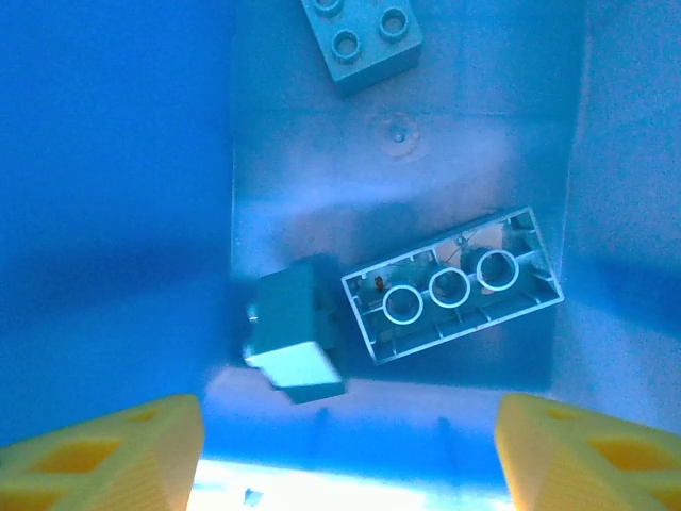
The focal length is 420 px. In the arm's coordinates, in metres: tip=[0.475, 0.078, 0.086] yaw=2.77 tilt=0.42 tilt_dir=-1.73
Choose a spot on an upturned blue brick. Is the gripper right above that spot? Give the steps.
Upturned blue brick: at (452, 285)
Spot straight below the gripper: (363, 340)
Gap right in the image ≈ 0.032 m
Gap up in the image ≈ 0.022 m
Image right, in the arm's axes = (cos(yaw), sin(yaw)) = (cos(2.77), sin(2.77)) = (-0.932, 0.363)
Image up, in the arm's axes = (-sin(yaw), cos(yaw)) = (-0.363, -0.932)
Move = gap right · image right + gap up · image up = 0.032 · (-0.932, 0.363) + 0.022 · (-0.363, -0.932) = (-0.038, -0.009) m
New position = tip + move = (0.475, 0.078) + (-0.038, -0.009) = (0.437, 0.069) m
Distance to move = √((-0.038)² + (-0.009)²) = 0.039 m
Lined up (within 0.02 m)? 0.039 ≥ 0.02, so no
